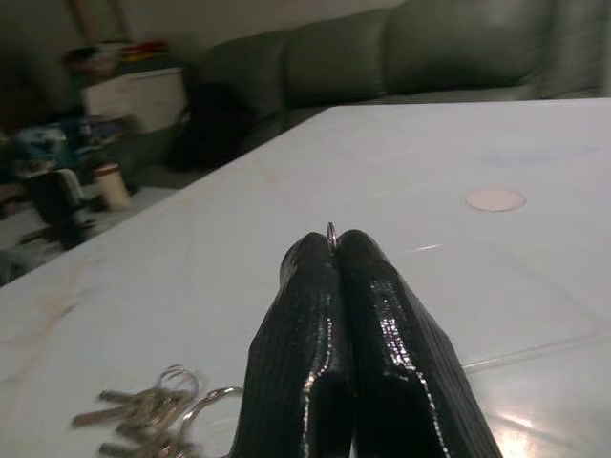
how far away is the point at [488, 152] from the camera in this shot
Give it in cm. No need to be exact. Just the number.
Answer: 45
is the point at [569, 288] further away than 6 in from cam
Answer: Yes.
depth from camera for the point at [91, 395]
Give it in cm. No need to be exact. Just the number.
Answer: 22
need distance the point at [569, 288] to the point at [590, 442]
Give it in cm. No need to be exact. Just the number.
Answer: 10
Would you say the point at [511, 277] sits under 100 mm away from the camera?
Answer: No.
